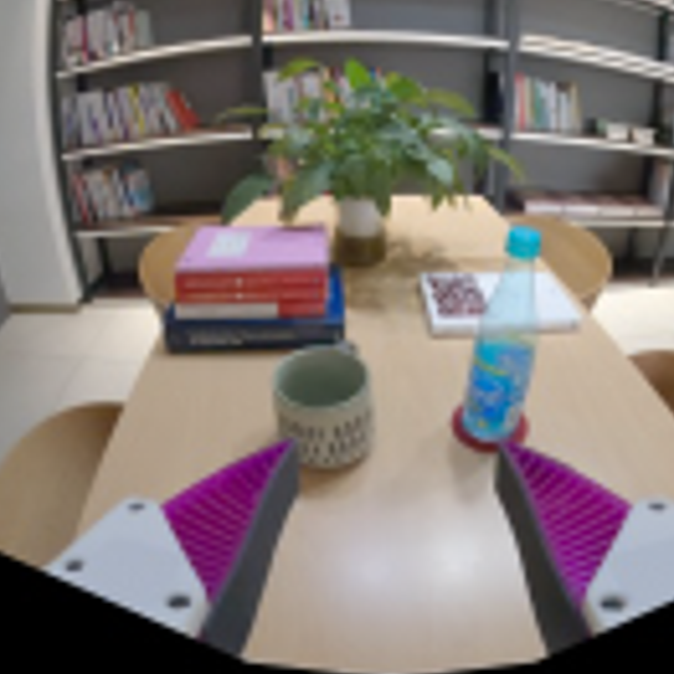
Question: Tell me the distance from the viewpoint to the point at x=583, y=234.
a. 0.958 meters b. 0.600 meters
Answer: a. 0.958 meters

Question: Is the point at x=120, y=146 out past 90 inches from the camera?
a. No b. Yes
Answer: a. No

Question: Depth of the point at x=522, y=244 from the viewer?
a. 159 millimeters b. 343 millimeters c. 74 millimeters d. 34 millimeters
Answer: b. 343 millimeters

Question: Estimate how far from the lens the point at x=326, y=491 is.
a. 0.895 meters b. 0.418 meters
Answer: b. 0.418 meters

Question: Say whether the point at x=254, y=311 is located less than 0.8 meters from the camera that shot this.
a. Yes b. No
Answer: a. Yes

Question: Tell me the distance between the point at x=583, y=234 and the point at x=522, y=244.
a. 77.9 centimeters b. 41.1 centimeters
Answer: a. 77.9 centimeters

